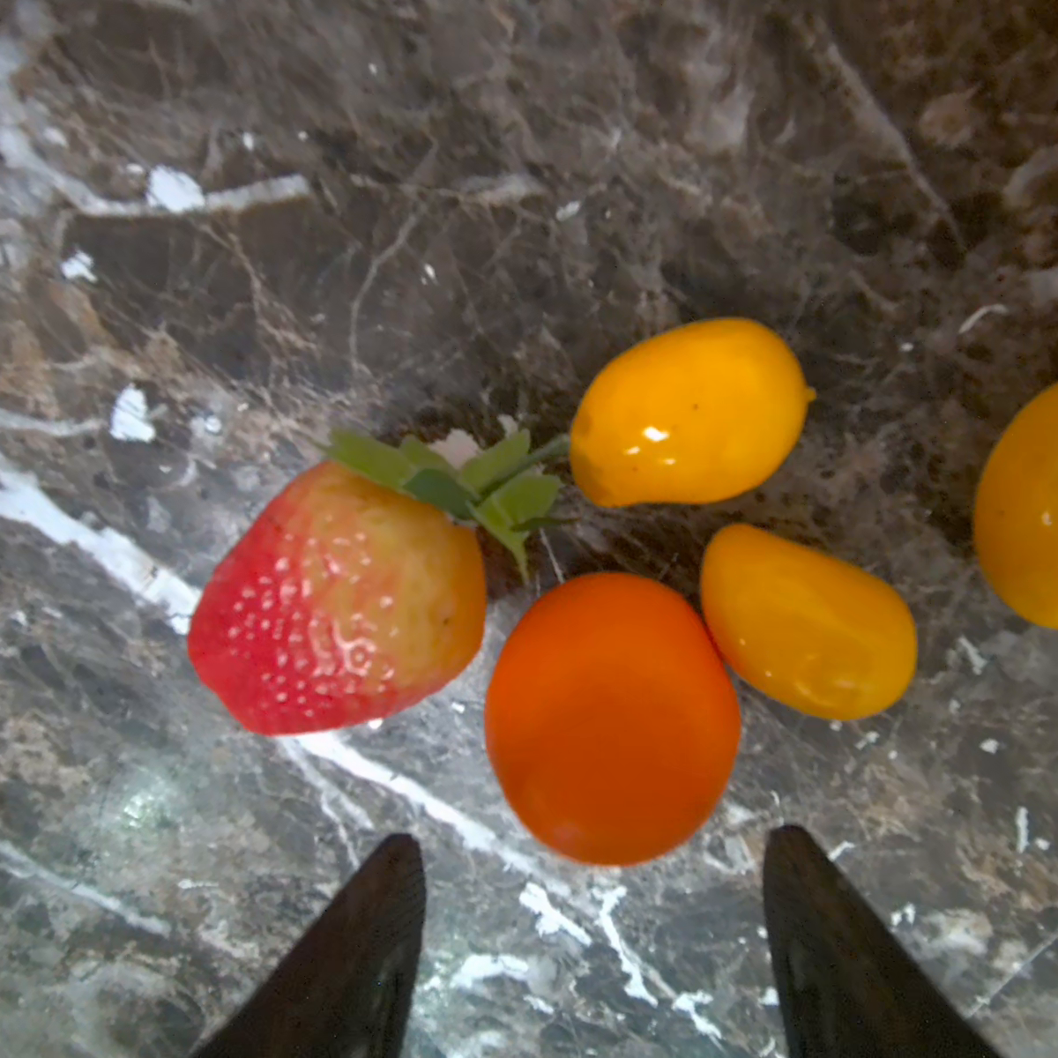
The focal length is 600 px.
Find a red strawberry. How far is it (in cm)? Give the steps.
Position in the image: (340, 611)
Endpoints: (286, 489), (478, 648)
Span in pixels = √((478 − 286)² + (648 − 489)²) = 249 px
Physical span ≈ 3.7 cm
Distance from the camera = focal length × physical span / span in pixels = 600 × 3.7 / 249 = 8.9 cm
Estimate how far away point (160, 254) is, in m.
0.106
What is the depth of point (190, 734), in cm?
13.0
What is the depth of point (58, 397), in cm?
11.3
